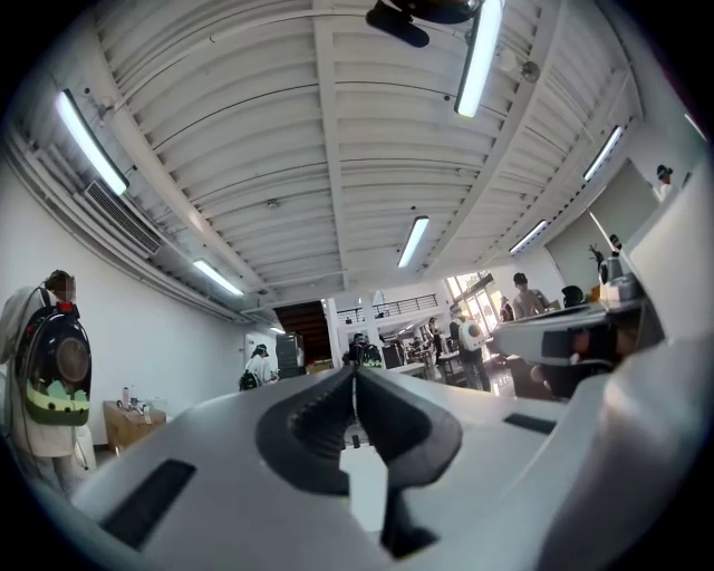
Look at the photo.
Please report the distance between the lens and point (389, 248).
around 2.93 meters
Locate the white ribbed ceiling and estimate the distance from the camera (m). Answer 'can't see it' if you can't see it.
(335, 167), 1.37 meters
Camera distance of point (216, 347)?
around 3.06 meters
